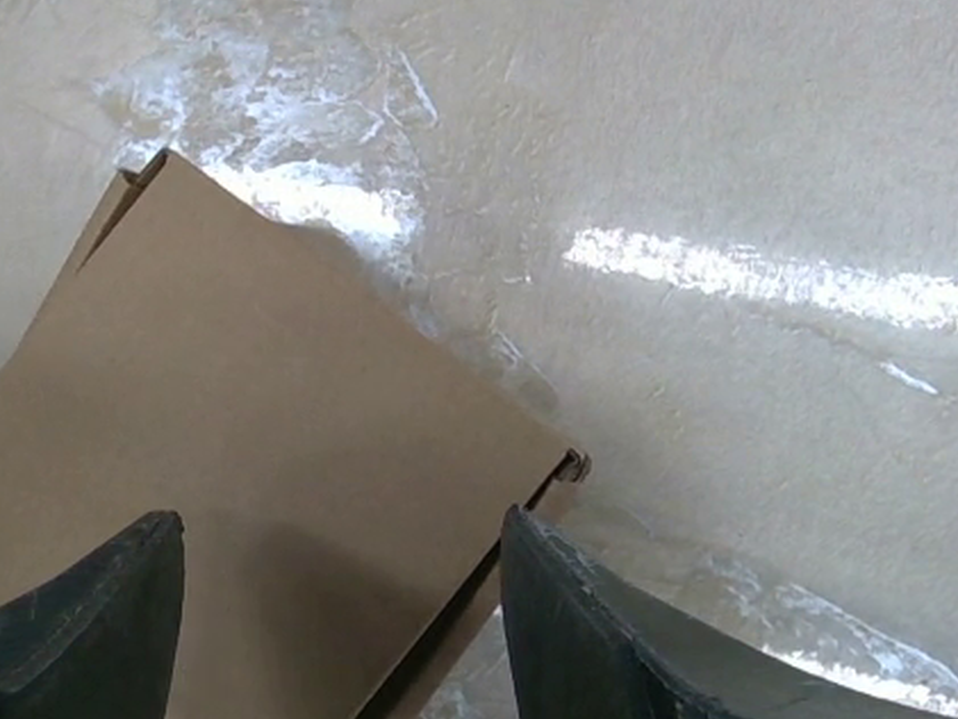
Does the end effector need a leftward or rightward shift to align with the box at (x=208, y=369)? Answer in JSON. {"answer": "left"}
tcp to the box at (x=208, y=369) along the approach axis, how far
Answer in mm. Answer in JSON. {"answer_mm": 40}
